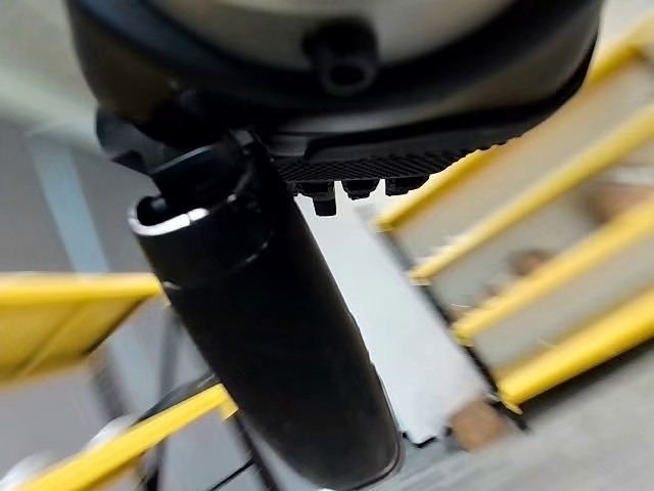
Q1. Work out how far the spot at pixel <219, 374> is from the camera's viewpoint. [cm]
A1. 6.7 cm

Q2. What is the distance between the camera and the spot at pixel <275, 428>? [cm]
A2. 7.5 cm

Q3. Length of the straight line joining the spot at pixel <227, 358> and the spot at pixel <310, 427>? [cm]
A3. 3.0 cm

